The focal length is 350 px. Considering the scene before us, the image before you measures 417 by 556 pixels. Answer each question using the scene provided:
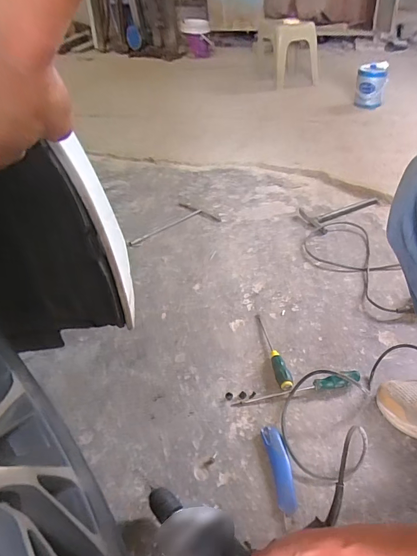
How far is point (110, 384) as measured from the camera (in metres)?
0.76

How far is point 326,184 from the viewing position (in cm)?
152.5

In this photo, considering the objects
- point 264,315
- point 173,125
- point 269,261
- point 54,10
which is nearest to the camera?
point 54,10

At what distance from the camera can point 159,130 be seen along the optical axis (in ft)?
6.61

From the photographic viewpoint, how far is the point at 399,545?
26.8cm

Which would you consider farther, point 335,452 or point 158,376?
point 158,376

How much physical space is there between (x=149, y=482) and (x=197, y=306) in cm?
47.3

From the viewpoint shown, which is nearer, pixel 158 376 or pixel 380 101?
pixel 158 376

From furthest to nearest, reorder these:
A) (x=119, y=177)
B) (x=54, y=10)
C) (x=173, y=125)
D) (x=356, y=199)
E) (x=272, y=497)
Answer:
1. (x=173, y=125)
2. (x=119, y=177)
3. (x=356, y=199)
4. (x=272, y=497)
5. (x=54, y=10)

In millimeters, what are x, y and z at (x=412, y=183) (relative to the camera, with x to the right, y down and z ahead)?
(212, -92, 360)

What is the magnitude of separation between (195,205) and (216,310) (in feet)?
1.95

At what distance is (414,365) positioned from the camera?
0.70 metres

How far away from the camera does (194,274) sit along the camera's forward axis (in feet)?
3.51

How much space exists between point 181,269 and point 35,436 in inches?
25.99

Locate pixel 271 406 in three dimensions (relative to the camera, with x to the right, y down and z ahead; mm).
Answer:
(127, 262, 658)

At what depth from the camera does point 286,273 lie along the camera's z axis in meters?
1.03

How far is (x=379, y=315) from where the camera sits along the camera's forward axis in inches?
33.13

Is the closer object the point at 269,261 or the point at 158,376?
the point at 158,376

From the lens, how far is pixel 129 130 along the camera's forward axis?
2012 millimetres

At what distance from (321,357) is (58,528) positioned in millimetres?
578

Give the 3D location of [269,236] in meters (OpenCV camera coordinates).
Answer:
(0.218, -0.119, 1.218)

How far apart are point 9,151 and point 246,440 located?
0.52 metres

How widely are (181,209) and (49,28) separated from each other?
1.15 meters
